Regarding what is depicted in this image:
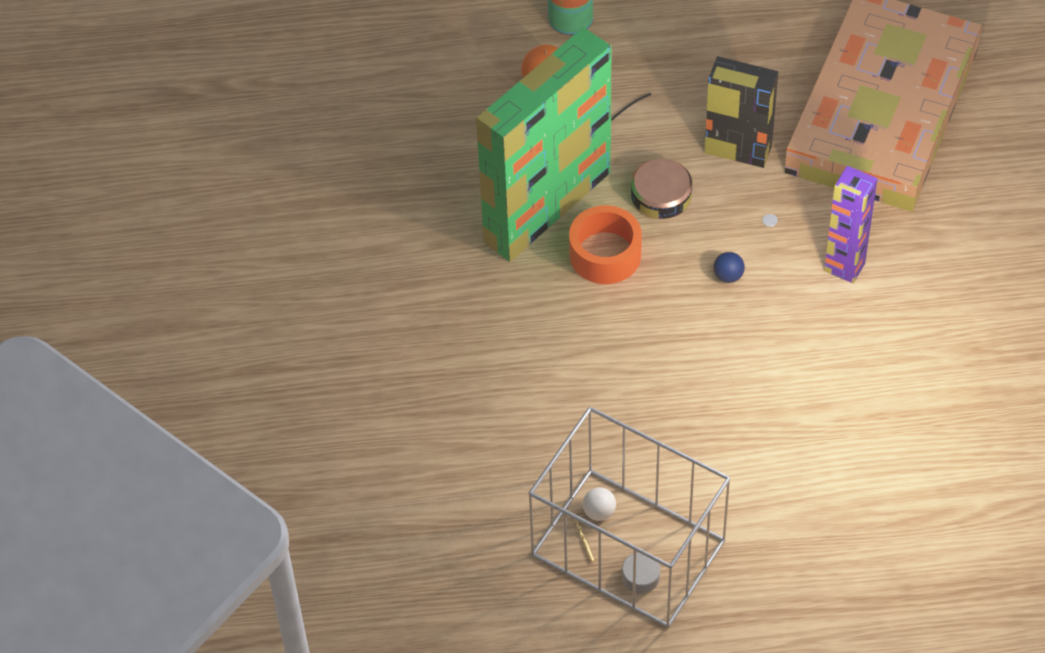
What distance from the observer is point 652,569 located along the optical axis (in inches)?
131.37

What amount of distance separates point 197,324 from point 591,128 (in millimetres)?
599

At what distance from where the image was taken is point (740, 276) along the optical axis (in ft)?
11.76

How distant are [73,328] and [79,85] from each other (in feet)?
1.40

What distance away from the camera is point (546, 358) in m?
3.54

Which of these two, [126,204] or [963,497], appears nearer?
[963,497]

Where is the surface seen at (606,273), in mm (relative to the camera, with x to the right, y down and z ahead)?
(115, -72, 3588)

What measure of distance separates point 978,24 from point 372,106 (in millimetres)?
875

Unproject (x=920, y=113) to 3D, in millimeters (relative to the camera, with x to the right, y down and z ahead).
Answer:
(556, -298, 3685)

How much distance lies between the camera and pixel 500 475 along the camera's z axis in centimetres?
344.5

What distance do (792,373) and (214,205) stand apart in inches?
33.28

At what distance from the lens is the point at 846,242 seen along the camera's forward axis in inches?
139.11

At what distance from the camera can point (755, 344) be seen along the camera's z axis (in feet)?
11.64

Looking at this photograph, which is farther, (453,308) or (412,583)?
(453,308)

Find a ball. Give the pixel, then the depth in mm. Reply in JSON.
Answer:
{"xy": [729, 267], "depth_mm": 3572}

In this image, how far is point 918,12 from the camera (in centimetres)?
378.6

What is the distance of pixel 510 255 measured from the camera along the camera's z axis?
3622 millimetres
